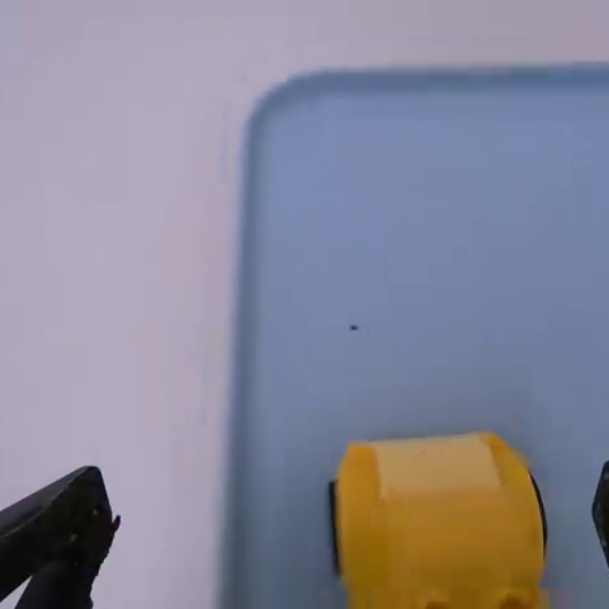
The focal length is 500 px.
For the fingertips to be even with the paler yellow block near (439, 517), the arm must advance 2cm.
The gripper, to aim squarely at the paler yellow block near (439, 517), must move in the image down.
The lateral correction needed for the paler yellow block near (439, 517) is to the right.
